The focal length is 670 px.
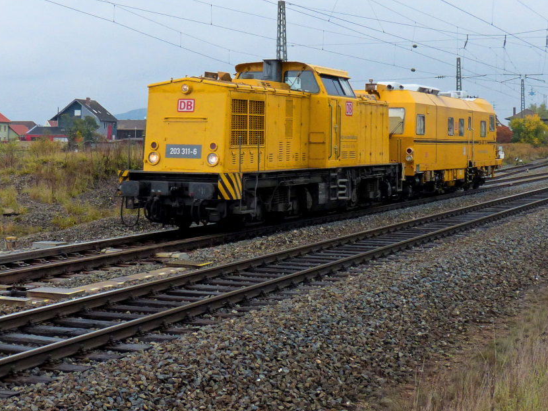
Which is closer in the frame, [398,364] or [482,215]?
[398,364]

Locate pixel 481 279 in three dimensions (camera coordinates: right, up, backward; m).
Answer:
(3.19, -1.13, -10.11)

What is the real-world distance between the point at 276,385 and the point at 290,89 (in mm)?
10059

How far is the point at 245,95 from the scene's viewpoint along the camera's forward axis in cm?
1326

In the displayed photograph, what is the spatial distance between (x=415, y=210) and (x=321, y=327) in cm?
1214

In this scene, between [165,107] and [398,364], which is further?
[165,107]

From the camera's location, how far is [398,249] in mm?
12170

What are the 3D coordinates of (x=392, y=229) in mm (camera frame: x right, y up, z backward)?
(2567, -515, -14400)

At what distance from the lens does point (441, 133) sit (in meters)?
21.4

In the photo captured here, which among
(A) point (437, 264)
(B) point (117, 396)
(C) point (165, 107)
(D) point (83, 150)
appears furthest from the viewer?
(D) point (83, 150)

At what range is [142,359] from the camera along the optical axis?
5.80m

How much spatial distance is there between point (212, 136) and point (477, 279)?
5.75m

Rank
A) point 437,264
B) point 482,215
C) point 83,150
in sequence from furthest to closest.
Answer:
point 83,150 > point 482,215 > point 437,264

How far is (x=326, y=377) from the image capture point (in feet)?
19.8

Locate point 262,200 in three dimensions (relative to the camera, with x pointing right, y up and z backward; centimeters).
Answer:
(-25, 10, -1397)

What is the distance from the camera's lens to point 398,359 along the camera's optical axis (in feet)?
22.1

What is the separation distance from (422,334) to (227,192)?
596 cm

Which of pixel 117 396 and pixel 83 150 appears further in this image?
pixel 83 150

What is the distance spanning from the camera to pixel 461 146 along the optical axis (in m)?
23.6

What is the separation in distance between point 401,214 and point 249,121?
5.94 metres

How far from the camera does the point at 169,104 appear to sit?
13.6 metres

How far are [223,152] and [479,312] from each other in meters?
6.07

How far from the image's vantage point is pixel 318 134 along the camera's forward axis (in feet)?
50.5
